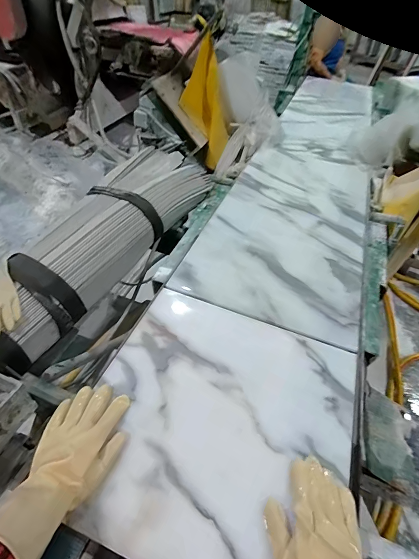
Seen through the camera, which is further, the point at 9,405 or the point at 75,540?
the point at 9,405

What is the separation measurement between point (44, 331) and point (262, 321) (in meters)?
0.548

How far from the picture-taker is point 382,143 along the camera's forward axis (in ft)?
4.054

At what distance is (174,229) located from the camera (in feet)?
3.827

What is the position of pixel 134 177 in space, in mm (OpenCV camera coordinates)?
(-267, -362, 1125)

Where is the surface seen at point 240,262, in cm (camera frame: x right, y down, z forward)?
(8.2, -4.4, 82.8)

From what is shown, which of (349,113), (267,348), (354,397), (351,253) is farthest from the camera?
(349,113)

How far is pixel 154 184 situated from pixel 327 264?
643mm

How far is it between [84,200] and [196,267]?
512 millimetres

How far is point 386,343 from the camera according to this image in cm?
156.7

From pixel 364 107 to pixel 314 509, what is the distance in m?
2.014

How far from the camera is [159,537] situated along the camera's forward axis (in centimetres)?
43.5

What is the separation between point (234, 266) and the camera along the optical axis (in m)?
0.814

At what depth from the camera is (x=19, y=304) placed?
78.0 cm

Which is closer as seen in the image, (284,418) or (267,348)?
(284,418)

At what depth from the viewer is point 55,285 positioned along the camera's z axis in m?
0.832

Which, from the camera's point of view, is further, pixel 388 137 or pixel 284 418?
pixel 388 137

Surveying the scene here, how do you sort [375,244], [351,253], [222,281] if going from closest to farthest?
[222,281] → [351,253] → [375,244]

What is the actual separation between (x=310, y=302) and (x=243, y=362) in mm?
219

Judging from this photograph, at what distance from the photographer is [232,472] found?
495mm

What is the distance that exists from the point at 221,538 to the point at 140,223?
82.6cm

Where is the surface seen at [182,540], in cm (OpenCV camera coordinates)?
(-3.7, 36.2, 43.8)

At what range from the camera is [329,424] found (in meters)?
0.576
